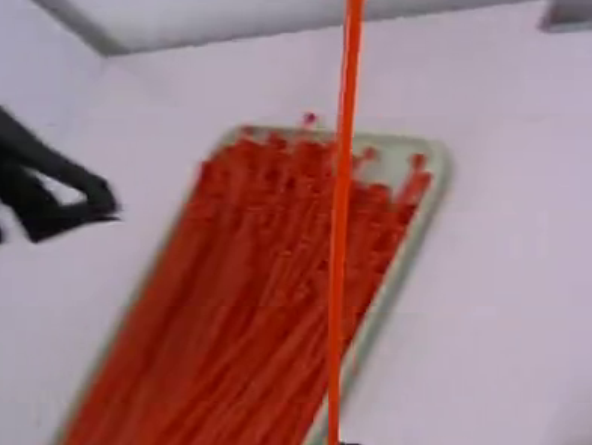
Prompt: How far from the camera would you say the spot at pixel (464, 240) is?
Response: About 346 millimetres

Prompt: I'm wondering how far the spot at pixel (110, 202) is from the spot at pixel (393, 172).
Response: About 212 millimetres

Prompt: what depth is the spot at pixel (305, 359) at
Response: About 364 millimetres

Prompt: please estimate depth for the spot at pixel (110, 202)
Response: About 250 millimetres

Prompt: Estimate, in the real 3D scene, the distance from the spot at pixel (98, 106) to the spot at pixel (327, 118).
Response: About 477 millimetres

Prompt: Taking depth into account, what's the distance between the spot at pixel (305, 359) and the spot at pixel (98, 220)?
Response: About 163 millimetres

Prompt: What's the camera depth reading for the spot at pixel (327, 118)?
Response: About 493 millimetres

